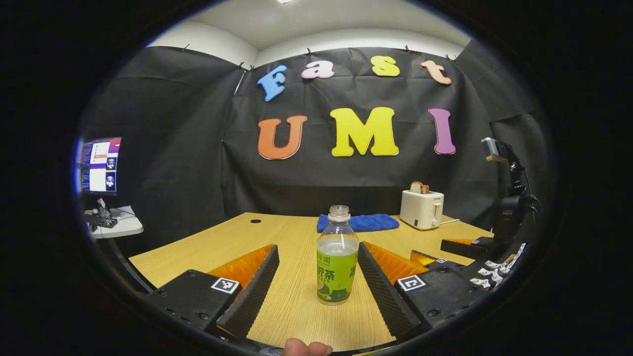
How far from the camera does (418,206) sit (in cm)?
47.6

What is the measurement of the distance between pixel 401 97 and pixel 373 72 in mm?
253

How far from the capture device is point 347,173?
2.290 feet

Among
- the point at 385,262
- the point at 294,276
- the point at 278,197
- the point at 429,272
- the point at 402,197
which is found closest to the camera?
the point at 429,272

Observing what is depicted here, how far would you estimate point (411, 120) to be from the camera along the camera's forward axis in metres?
0.648

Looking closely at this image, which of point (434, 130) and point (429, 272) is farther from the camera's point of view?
point (434, 130)

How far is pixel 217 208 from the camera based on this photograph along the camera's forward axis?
74.5 centimetres

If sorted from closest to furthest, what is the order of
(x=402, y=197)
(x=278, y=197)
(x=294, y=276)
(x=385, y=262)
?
(x=385, y=262)
(x=294, y=276)
(x=402, y=197)
(x=278, y=197)

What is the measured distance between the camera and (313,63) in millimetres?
801

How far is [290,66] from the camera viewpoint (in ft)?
2.787

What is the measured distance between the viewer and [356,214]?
0.696 m

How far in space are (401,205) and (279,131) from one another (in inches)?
28.87

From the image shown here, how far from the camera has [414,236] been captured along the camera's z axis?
0.422 m

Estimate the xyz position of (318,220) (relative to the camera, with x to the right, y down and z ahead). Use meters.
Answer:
(0.012, 0.188, 0.643)

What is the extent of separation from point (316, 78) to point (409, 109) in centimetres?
57.6

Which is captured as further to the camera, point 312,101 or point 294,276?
point 312,101

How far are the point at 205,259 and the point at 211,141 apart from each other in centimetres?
74.9

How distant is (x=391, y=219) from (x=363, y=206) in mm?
155

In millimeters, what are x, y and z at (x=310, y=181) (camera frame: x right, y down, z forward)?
(-24, 3, 726)

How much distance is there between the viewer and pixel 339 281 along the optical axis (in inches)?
6.46

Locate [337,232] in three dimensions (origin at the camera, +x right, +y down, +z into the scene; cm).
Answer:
(2.5, 6.9, 17.7)

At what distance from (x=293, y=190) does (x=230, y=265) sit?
64.8 cm

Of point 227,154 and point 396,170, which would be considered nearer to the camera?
point 396,170
